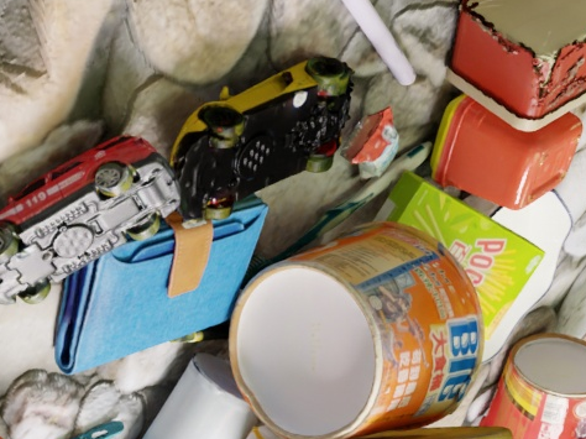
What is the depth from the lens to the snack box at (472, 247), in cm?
86.1
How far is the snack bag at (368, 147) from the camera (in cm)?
75.0
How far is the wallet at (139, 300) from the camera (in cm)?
69.7
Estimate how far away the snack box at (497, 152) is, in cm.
82.9
